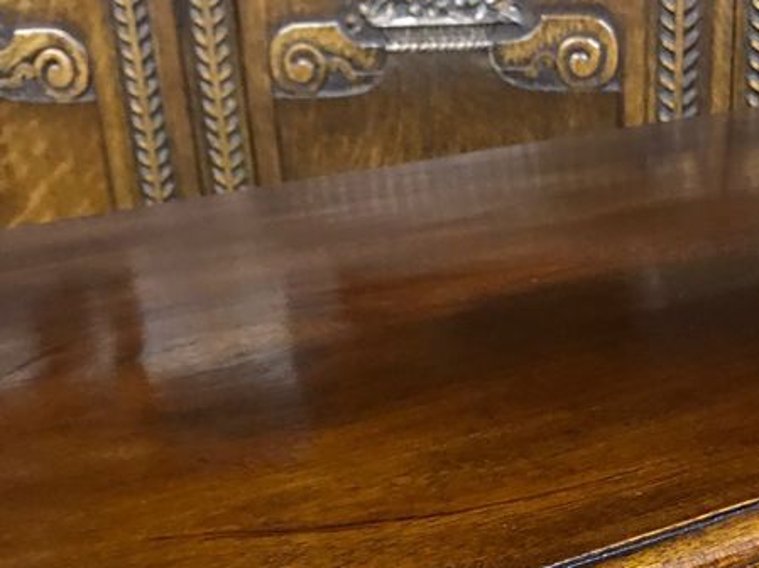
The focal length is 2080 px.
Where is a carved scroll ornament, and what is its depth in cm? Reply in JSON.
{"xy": [445, 27], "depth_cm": 138.8}
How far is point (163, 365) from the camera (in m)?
0.898
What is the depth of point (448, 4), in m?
1.379
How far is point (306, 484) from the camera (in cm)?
82.1
